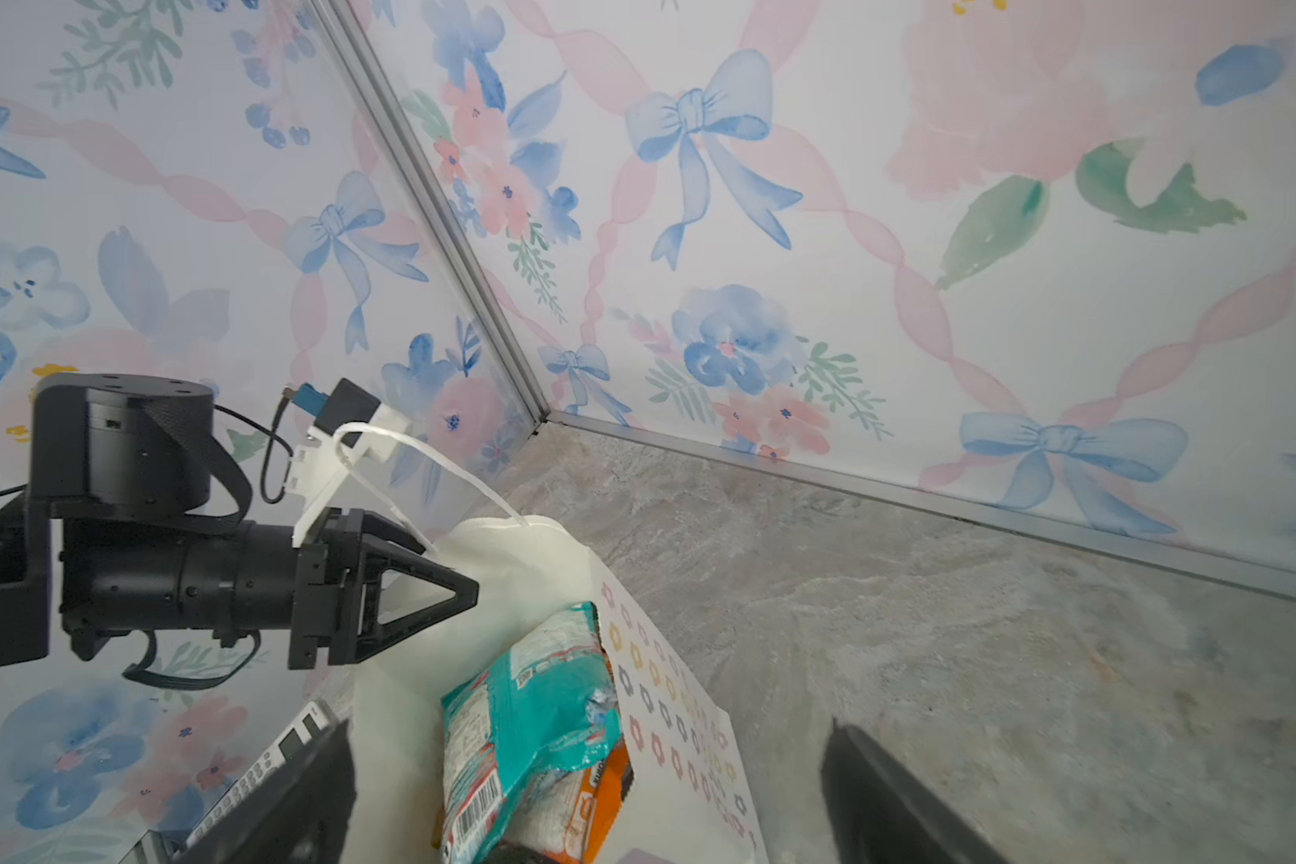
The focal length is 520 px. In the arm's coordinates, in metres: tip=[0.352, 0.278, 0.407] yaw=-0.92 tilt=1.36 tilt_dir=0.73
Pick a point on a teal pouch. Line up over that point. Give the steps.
Teal pouch: pixel (532, 717)
Spot straight below the gripper: below the picture
Offset right in the picture ≈ -0.108 m
Offset up in the picture ≈ 0.105 m
Picture right, in the arm's axes = (cos(yaw), sin(yaw)) = (cos(-0.92), sin(-0.92)) = (0.606, -0.796)
Picture up, in the arm's axes = (-sin(yaw), cos(yaw)) = (0.796, 0.606)
Move = offset right × picture right + offset up × picture up = -0.108 × (0.606, -0.796) + 0.105 × (0.796, 0.606) = (0.018, 0.150) m
Goal = tip + move = (0.352, 0.278) + (0.018, 0.150) = (0.370, 0.428) m
Distance to move = √(0.018² + 0.150²) = 0.151 m
Lined up to begin with (within 0.02 m)? 0.151 ≥ 0.02, so no
